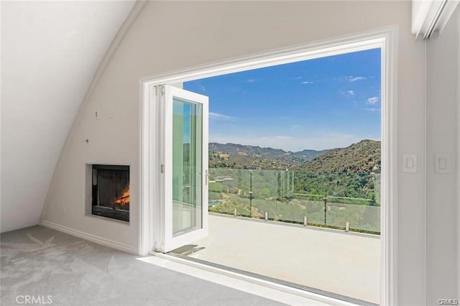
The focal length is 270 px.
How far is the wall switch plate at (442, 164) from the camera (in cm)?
169.9
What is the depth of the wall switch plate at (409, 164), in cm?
179.8
